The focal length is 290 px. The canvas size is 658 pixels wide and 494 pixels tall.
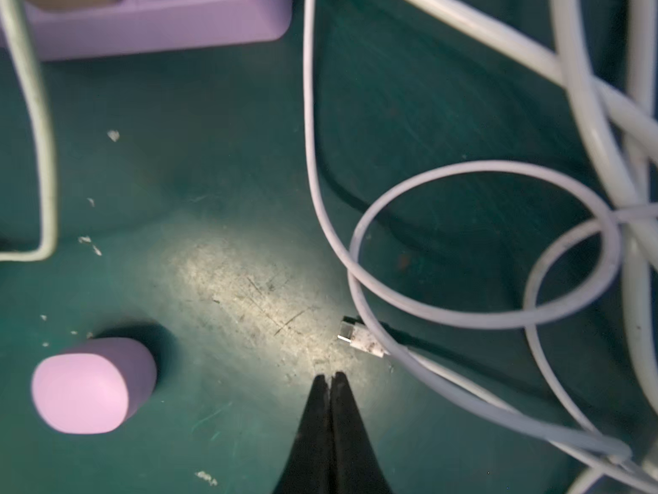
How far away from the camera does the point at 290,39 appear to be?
132mm

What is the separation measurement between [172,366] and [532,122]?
0.707 feet

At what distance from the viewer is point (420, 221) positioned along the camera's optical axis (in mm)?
134

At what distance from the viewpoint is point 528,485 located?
143 millimetres

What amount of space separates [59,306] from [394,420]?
0.676 ft

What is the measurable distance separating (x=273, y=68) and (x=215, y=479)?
0.21 metres

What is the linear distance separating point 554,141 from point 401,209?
0.223ft

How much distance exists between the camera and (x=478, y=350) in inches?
5.43

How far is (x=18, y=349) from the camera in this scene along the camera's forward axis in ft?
0.60

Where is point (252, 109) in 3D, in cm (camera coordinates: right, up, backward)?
(-3.8, 6.4, -13.9)

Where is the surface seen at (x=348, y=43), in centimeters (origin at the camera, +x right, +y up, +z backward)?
(0.9, 8.8, -12.8)

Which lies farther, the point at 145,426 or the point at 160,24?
the point at 145,426

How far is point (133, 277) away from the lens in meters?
0.16

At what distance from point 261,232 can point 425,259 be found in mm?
82

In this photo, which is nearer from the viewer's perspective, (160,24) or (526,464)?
(160,24)

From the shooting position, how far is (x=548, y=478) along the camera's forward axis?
5.54 inches

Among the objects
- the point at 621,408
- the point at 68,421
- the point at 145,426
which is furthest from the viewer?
the point at 145,426

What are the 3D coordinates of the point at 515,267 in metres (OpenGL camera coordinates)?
(0.084, -0.008, -0.130)

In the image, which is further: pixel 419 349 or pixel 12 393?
pixel 12 393

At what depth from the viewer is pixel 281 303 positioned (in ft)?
0.49

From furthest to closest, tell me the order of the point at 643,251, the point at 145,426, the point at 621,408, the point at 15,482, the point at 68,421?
the point at 15,482
the point at 145,426
the point at 68,421
the point at 621,408
the point at 643,251

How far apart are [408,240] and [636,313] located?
88 millimetres

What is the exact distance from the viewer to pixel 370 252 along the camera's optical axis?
140 mm
